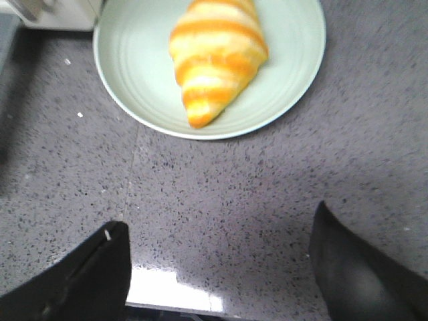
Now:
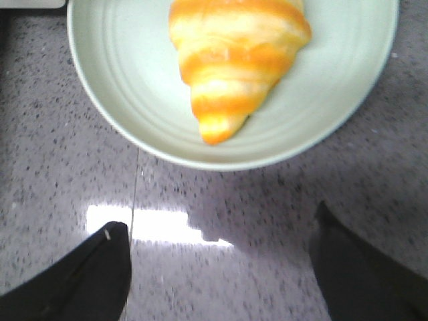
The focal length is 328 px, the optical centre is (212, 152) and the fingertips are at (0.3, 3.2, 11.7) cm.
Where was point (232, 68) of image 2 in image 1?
[213, 69]
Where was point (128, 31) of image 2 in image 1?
[137, 51]
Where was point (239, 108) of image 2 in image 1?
[217, 97]
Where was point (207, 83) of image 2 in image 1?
[195, 79]
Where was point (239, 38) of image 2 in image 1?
[219, 48]
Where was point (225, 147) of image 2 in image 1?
[206, 129]
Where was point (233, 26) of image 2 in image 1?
[215, 40]
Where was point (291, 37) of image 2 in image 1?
[254, 50]
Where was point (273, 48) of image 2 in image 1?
[241, 57]
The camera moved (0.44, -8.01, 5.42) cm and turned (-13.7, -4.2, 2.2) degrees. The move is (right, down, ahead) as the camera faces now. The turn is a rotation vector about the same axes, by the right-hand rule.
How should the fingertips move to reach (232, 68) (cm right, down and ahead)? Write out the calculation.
Match in image 1: (213, 69)
Lens distortion: small
Corrected for the turn = (213, 69) rotated by (13.7, 4.2, -2.2) degrees = (233, -23)
Parallax in y = -23 − 68 = -91 px
Pixels from centre = -23 − 152 = -175 px
Depth = (focal length × move down − pixels from centre × move ahead) / parallax = (328 × (-8.01) − (-175) × 5.42) / (-91) = (-2627.28 − (-948.5)) / (-91) = -1678.78 / (-91) = 18.4 cm
Right of the camera = (x − centre x) × depth / focal length = (232 − 212) × 18.4 / 328 = 1.1 cm
Down from the camera = (y − centre y) × depth / focal length = (68 − 152) × 18.4 / 328 = -4.7 cm
From the fingertips = (right, down, depth) − fingertips = (1.1, -4.7, 18.4) − (0.3, 3.2, 11.7) = (0.8, -7.9, 6.7) cm
Between the fingers? no
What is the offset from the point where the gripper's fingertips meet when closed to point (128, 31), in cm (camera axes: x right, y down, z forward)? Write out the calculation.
Match in image 1: (137, 51)
Lens distortion: small
Corrected for the turn = (137, 51) rotated by (13.7, 4.2, -2.2) degrees = (149, -38)
Parallax in y = -38 − 31 = -69 px
Pixels from centre = -38 − 152 = -190 px
Depth = (focal length × move down − pixels from centre × move ahead) / parallax = (328 × (-8.01) − (-190) × 5.42) / (-69) = (-2627.28 − (-1029.8)) / (-69) = -1597.48 / (-69) = 23.2 cm
Right of the camera ≈ -5.8 cm
Down from the camera ≈ -8.5 cm
From the fingertips = (right, down, depth) − fingertips = (-5.8, -8.5, 23.2) − (0.3, 3.2, 11.7) = (-6.1, -11.7, 11.5) cm
Between the fingers? no
